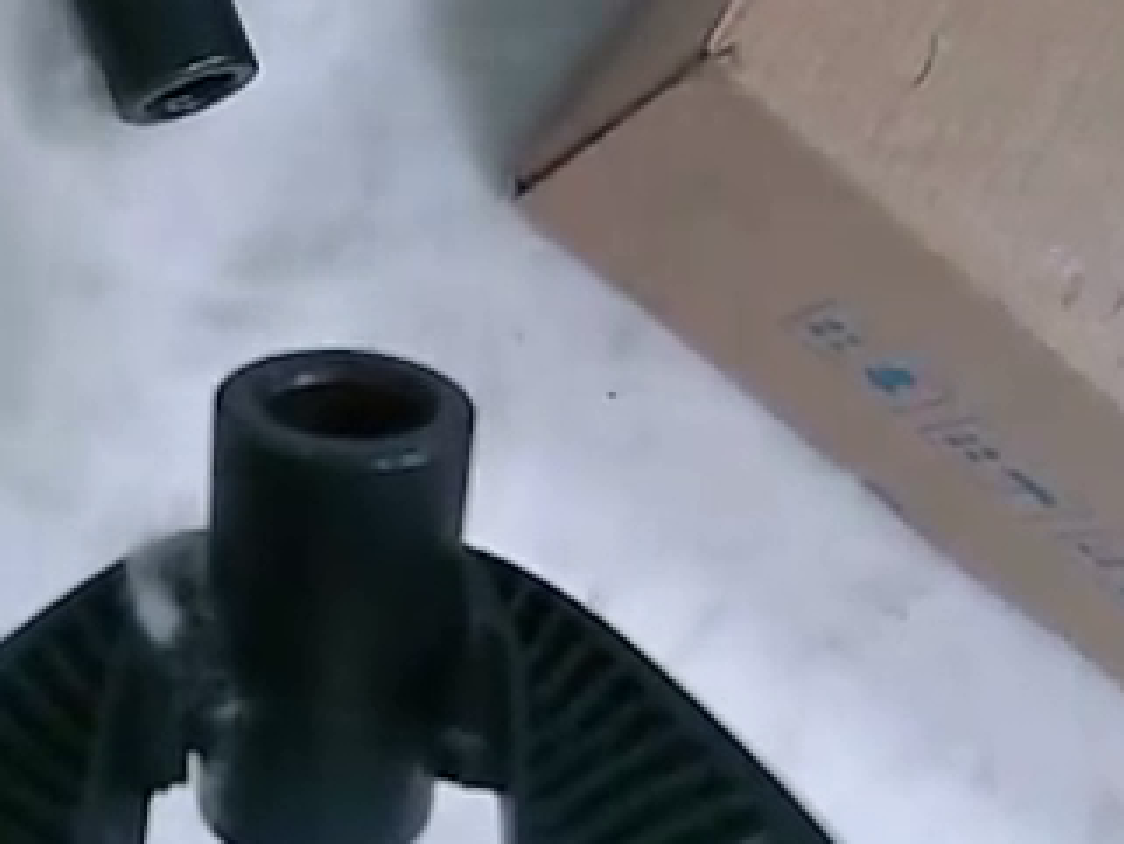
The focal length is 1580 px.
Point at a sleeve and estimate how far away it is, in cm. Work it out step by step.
Position in the image: (334, 572)
Edge pixels: (210, 604), (469, 621)
Span in the image = sqrt((469 - 210)**2 + (621 - 604)**2) = 260 px
Physical span ~ 1.9 cm
Distance = focal length * physical span / span in the image = 1580 * 1.9 / 260 = 11.5 cm
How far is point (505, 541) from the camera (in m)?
0.193
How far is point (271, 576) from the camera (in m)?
0.113
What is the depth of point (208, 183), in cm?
19.3
